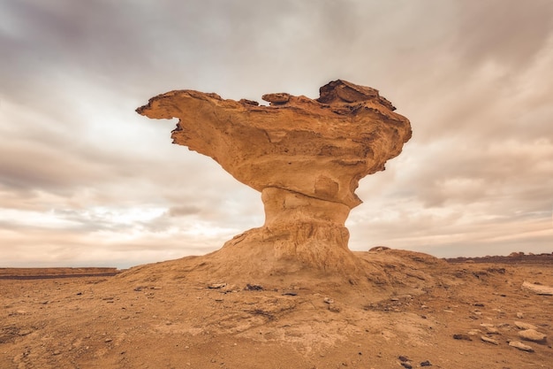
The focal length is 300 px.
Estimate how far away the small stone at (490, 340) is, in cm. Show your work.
Opposite edges: (480, 337), (498, 343)
Real size ≈ 40.2 cm
Size in pixels = √((498 − 480)² + (343 − 337)²) = 19 px
Depth = focal length × real size ÷ size in pixels = 300 × 40.2 ÷ 19 = 634.7 cm
